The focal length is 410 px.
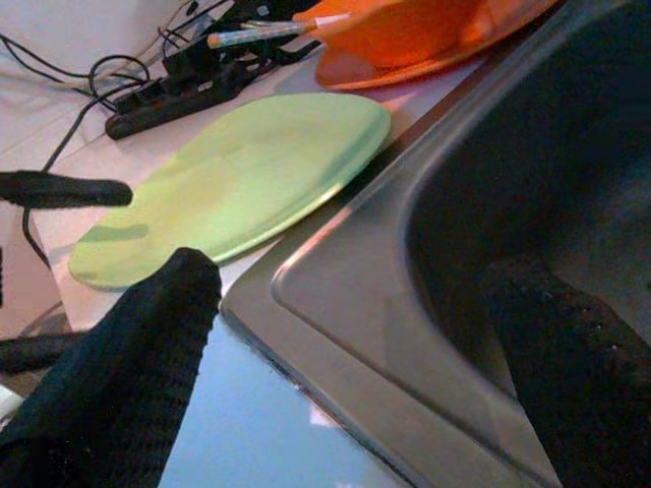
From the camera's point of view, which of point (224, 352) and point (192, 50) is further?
point (192, 50)

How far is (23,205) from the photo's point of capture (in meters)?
0.204

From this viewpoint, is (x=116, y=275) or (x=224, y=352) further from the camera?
(x=116, y=275)

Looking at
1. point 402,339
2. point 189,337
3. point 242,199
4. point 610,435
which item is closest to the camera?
point 610,435

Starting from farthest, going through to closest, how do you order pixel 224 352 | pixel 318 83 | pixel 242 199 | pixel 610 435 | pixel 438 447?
pixel 318 83 > pixel 242 199 > pixel 224 352 > pixel 438 447 > pixel 610 435

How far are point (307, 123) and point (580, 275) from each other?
0.844ft

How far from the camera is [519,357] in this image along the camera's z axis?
0.084m

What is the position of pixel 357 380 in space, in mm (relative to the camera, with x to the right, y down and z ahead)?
(11, 50, 144)

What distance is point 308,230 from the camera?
0.223 meters

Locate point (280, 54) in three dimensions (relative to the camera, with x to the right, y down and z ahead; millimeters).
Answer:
(-59, -244, 531)

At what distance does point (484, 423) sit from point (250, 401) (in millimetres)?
89

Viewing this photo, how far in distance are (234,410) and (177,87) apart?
49.0 centimetres

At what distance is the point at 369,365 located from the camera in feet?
0.486

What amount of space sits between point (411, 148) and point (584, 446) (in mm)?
202

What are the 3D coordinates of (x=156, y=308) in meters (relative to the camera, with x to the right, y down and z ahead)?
(-0.031, 0.012, 0.073)

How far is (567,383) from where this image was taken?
70 millimetres

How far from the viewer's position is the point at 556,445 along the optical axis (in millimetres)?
73

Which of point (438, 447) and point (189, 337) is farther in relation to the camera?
point (438, 447)

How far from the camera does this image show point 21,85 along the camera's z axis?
0.623 meters

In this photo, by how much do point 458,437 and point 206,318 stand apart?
3.14 inches

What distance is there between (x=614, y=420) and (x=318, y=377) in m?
0.106

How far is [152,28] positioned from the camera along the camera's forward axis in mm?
695

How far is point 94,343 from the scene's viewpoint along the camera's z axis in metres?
0.065
